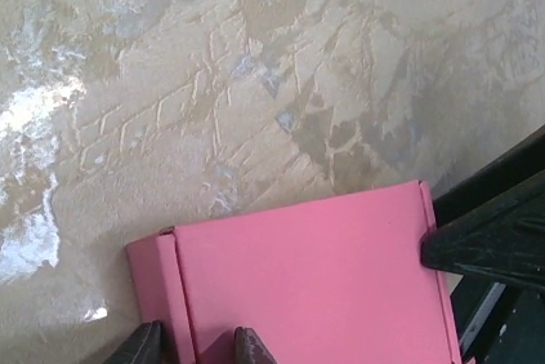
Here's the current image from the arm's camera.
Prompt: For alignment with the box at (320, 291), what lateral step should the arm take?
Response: From here, 41 millimetres right.

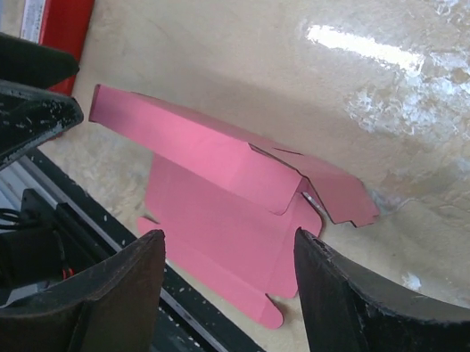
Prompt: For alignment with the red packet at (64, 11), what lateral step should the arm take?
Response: From here, 157 millimetres left.

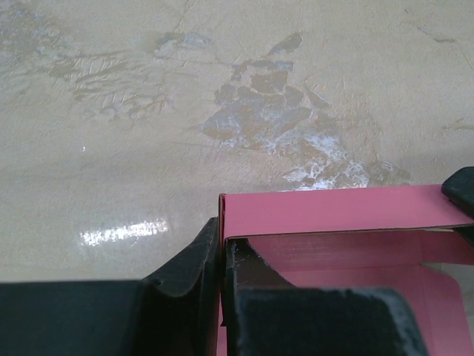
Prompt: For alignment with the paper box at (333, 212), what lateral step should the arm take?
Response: From here, 43 millimetres right.

